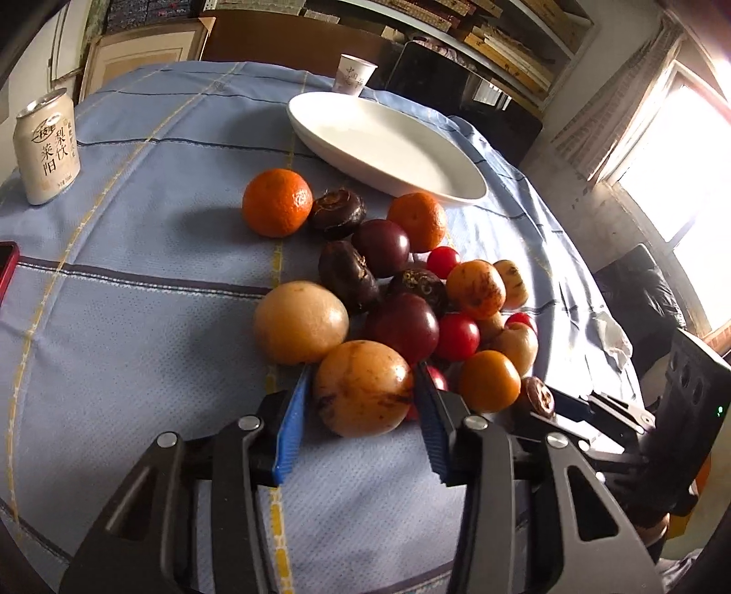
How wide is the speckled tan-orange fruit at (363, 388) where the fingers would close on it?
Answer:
0.041 metres
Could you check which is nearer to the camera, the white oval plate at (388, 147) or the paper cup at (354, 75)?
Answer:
the white oval plate
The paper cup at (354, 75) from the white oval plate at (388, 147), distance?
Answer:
0.224 metres
